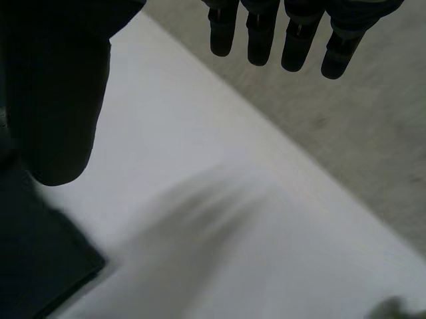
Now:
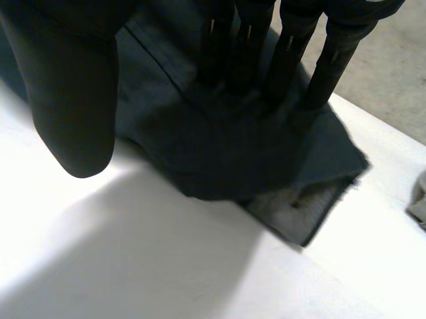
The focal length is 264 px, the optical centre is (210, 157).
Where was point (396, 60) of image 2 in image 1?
[388, 150]
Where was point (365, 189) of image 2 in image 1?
out of view
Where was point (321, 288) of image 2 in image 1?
out of view
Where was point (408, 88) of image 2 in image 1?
[397, 182]
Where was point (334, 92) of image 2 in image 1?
[321, 167]
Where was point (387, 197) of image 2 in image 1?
out of view
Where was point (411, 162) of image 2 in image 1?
[373, 282]
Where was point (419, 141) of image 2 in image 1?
[402, 238]
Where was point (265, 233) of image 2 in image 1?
out of view
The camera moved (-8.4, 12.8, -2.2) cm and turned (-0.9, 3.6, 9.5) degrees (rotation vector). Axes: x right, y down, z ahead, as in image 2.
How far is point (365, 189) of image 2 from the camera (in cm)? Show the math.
Match in image 1: out of view, so can't triangulate
Estimated depth ≈ 27.1 cm
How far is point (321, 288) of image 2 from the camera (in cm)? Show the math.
Match in image 1: out of view, so can't triangulate
Estimated depth ≈ 15.1 cm
